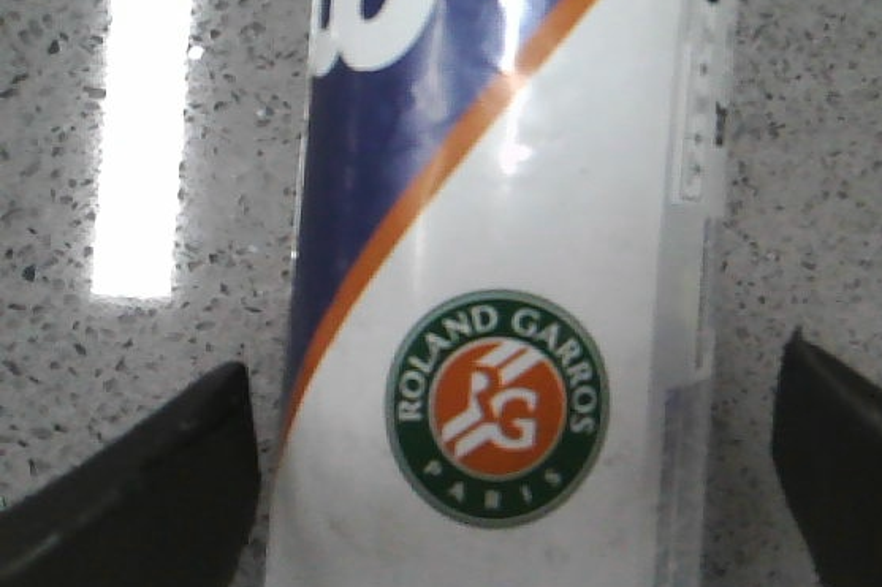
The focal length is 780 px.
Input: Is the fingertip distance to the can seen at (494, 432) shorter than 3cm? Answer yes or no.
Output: Yes.
